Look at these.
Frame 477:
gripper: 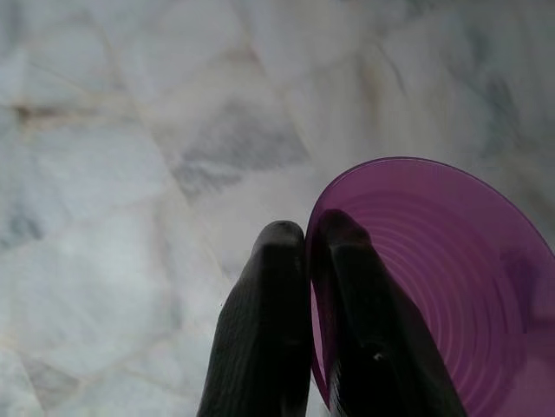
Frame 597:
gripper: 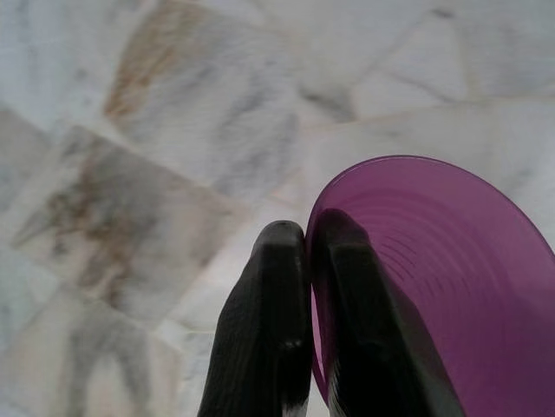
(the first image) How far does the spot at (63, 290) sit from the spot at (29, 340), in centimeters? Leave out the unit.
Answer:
13
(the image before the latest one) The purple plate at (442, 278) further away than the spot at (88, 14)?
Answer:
no
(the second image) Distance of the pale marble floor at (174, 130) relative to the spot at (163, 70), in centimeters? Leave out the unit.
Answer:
14
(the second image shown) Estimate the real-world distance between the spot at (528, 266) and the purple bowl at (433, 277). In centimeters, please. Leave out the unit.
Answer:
3
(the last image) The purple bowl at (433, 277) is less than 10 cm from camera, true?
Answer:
no
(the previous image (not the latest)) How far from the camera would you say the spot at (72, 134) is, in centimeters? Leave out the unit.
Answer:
77
